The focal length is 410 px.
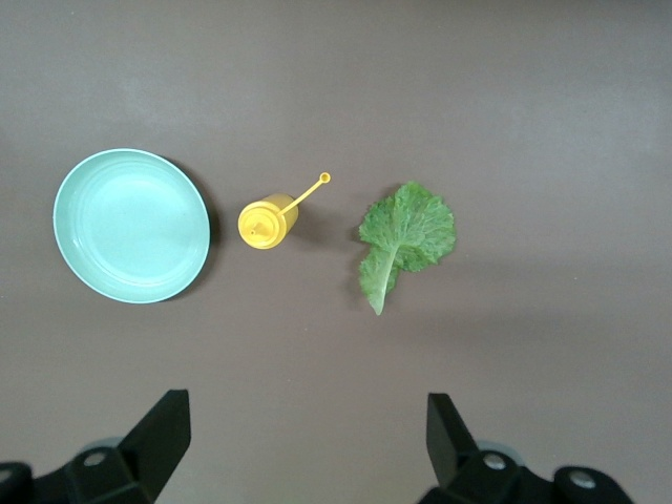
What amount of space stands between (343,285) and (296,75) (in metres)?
0.28

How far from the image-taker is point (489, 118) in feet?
1.69

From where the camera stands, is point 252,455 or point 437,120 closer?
point 437,120

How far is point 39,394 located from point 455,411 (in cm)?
68.0

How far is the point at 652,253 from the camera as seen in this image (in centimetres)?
55.1

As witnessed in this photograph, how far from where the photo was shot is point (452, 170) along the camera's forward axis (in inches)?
20.75

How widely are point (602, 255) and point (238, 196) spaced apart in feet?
1.63

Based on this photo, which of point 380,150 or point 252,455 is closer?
point 380,150

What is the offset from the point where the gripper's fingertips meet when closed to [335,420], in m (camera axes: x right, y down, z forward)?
(0.006, 0.188, 0.438)

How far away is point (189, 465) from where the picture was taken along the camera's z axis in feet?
2.02

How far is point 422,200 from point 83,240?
1.467 feet

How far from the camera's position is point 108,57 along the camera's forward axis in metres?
0.50

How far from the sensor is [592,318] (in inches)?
22.46

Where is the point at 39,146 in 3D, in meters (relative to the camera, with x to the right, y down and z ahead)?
(-0.386, -0.138, 0.518)

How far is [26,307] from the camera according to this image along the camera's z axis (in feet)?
1.85

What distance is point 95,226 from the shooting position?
53.2cm

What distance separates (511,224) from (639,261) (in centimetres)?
19.0

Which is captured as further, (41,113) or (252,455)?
(252,455)

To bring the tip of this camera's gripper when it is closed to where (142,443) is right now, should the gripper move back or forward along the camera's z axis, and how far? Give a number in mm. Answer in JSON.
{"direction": "back", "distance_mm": 50}

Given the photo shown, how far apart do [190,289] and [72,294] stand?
0.542 feet

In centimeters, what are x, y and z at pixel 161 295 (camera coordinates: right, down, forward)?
(-23.5, 5.6, 53.7)

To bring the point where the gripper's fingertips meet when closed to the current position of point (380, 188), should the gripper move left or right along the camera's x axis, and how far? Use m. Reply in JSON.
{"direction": "right", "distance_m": 0.065}

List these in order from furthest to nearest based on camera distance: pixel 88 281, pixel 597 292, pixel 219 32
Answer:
pixel 597 292 > pixel 88 281 > pixel 219 32

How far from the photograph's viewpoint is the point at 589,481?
0.305 feet

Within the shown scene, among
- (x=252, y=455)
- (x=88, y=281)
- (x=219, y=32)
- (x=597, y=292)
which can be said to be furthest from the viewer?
(x=252, y=455)

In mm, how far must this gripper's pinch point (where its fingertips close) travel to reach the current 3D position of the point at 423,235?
392

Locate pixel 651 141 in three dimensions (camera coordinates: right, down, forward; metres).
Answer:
(0.405, -0.146, 0.521)
